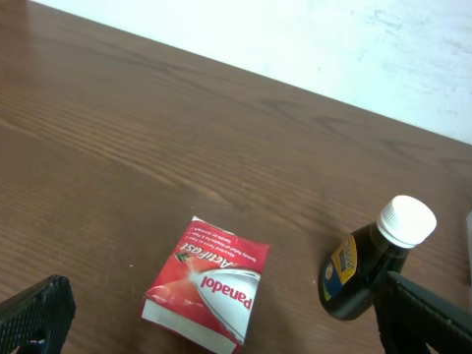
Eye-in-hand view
Question: When adding a border on one side to centre the dark bottle at pixel column 370, row 255, which side gets the border, right or left?
Answer: right

Question: To keep the dark bottle at pixel column 370, row 255 in the shot while discarding one half, right or left, which half goes?
Answer: left

Question: In a right-to-left scan of the image, is the white cap at pixel column 407, row 222 met after or before the midpoint?
Answer: before

